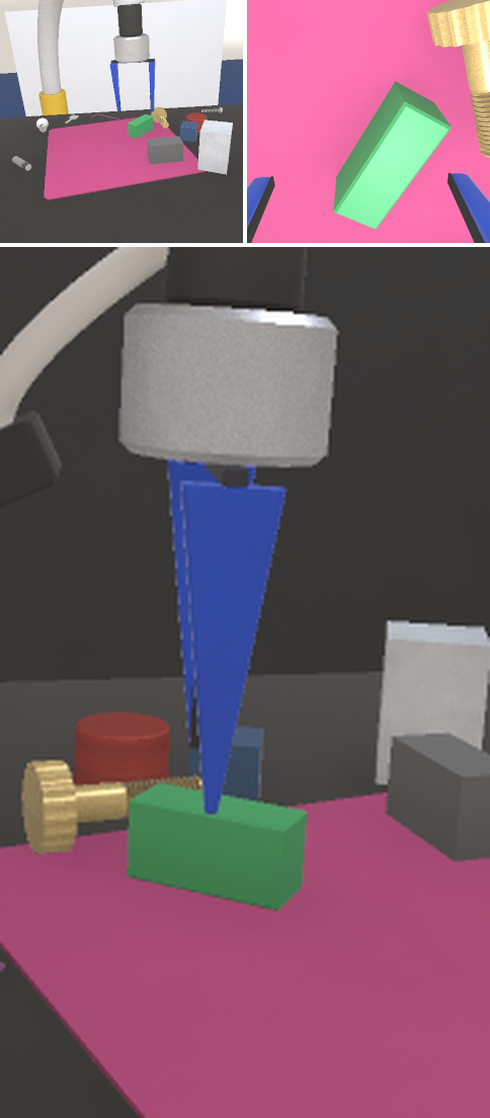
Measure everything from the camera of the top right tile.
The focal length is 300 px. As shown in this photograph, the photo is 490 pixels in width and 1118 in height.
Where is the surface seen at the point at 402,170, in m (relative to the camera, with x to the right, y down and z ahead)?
(0.016, 0.023, 0.138)

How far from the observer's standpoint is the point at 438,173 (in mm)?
180

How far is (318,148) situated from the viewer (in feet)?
0.557

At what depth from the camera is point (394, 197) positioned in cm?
14.4

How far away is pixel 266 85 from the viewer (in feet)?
0.506

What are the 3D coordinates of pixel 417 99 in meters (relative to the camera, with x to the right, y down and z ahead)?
(0.023, -0.010, 0.143)

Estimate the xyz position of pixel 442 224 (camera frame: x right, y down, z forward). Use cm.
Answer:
(4.9, 6.8, 19.6)

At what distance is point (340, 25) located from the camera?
0.144 m

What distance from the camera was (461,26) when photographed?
11.5 cm

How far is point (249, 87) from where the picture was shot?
0.154m

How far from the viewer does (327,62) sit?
15.1 centimetres

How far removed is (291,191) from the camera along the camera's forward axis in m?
0.180
